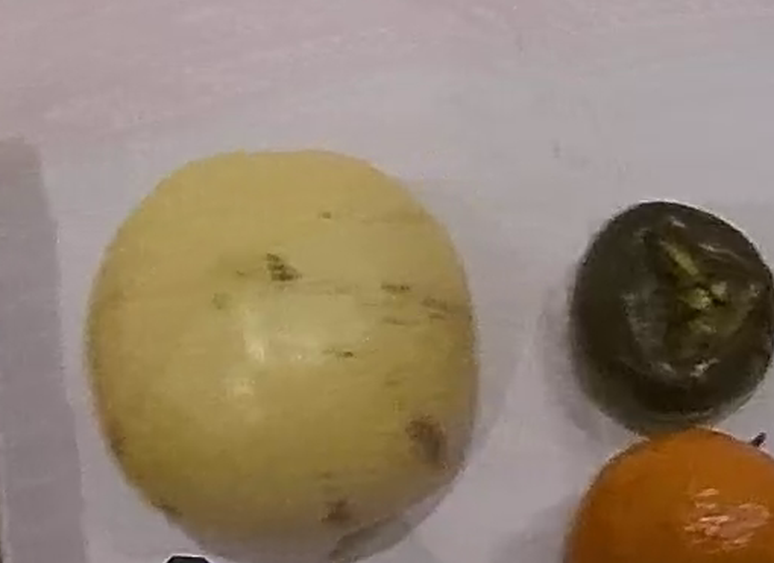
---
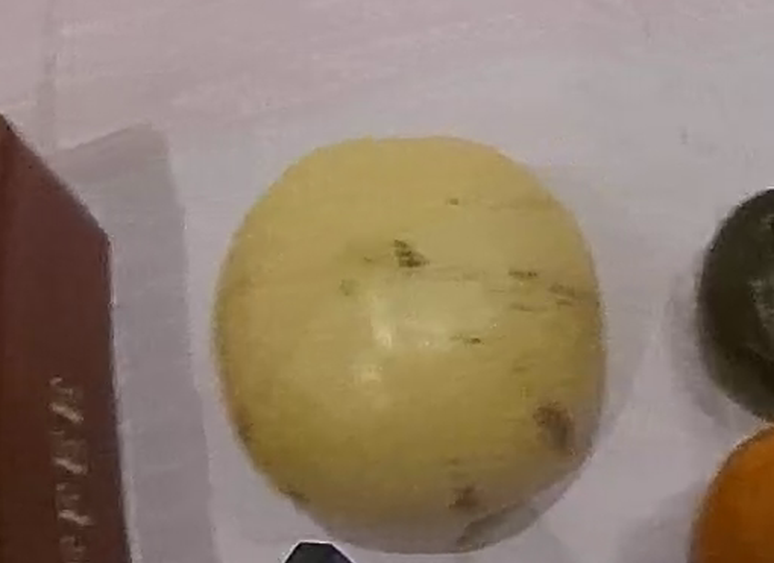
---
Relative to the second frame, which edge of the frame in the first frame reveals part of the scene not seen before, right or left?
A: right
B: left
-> A
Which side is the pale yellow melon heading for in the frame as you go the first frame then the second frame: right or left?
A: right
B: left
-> A
